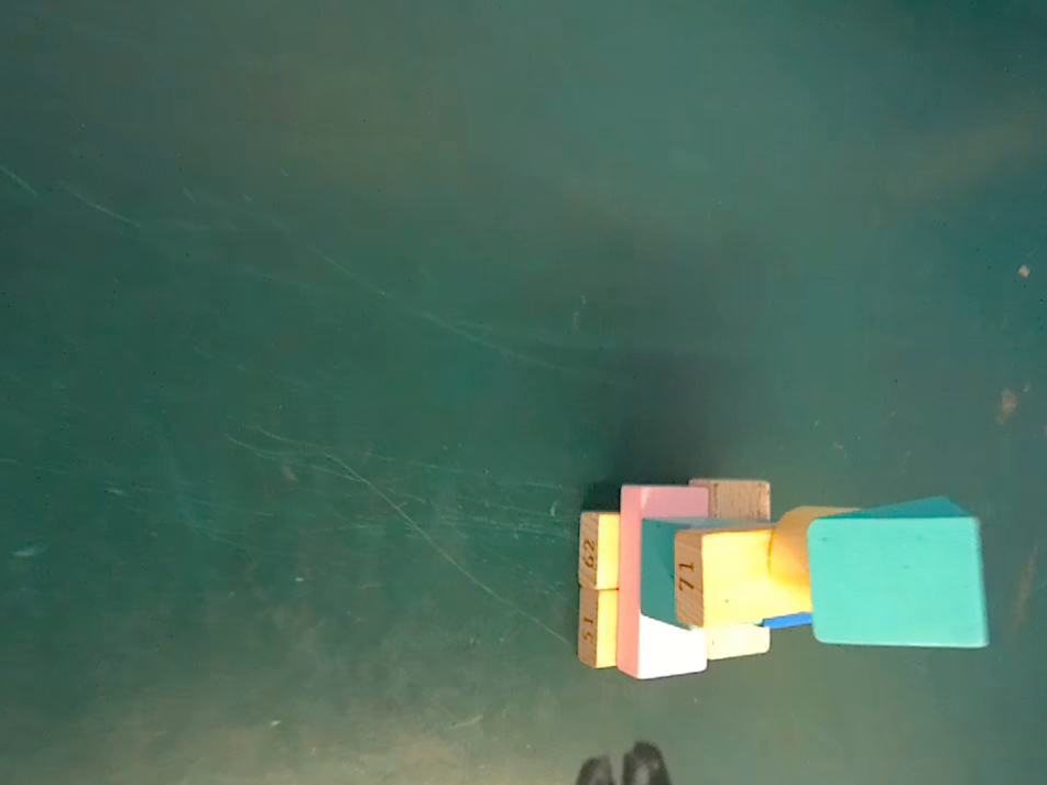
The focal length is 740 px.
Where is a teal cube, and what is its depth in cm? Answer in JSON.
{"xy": [893, 558], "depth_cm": 18.5}
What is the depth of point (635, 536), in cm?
25.4
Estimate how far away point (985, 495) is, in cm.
39.7
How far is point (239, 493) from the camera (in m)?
0.216
